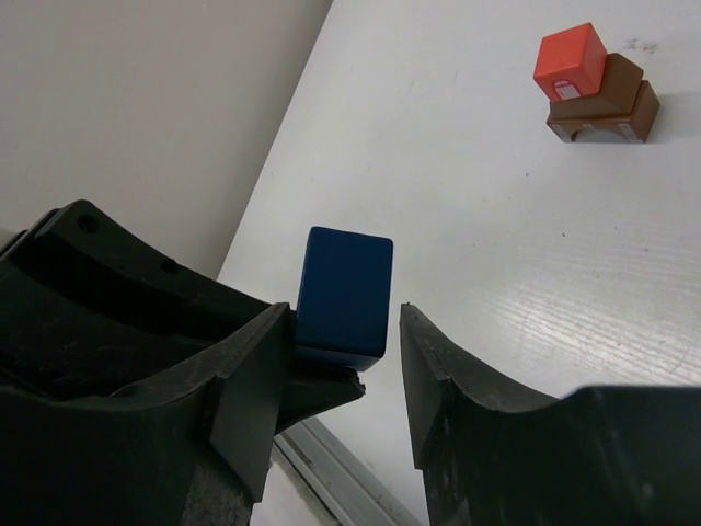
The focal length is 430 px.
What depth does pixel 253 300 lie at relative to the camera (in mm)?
170

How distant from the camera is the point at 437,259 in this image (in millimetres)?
386

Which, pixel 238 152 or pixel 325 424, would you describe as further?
pixel 238 152

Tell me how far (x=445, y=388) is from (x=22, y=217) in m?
0.740

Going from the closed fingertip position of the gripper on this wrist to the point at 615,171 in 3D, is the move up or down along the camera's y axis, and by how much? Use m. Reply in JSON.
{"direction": "up", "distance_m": 0.080}

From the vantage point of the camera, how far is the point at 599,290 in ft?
0.906

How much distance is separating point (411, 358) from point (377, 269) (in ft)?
0.116

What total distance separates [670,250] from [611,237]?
0.115 feet

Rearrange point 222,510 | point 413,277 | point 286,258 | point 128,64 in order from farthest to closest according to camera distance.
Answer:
point 128,64
point 286,258
point 413,277
point 222,510

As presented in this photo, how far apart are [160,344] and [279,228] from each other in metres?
0.490

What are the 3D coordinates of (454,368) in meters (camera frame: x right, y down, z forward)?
(0.020, 0.023, 0.090)

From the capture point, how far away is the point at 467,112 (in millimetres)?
416

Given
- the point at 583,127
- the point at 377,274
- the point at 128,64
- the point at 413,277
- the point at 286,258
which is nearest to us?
the point at 377,274

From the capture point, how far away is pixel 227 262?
730 mm

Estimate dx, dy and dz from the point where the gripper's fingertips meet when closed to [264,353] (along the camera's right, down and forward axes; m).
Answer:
(-0.020, 0.006, -0.034)

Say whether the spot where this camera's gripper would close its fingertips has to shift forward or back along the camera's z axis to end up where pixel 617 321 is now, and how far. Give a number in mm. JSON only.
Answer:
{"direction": "forward", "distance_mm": 114}

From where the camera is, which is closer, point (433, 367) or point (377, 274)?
point (433, 367)

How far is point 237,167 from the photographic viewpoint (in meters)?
0.770

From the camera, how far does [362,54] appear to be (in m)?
0.608

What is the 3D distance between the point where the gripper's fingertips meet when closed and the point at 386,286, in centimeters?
1.8

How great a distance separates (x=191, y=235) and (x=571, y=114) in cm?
63.9

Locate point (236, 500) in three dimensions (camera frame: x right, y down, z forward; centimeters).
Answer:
(-2.7, 5.1, 9.1)

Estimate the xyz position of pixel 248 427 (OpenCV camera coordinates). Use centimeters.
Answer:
(-2.6, 3.9, 10.0)

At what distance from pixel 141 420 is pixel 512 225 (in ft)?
1.073

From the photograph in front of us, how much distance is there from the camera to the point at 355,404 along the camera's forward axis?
405 mm

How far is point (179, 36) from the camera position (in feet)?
2.222

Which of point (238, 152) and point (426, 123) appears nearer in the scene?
point (426, 123)
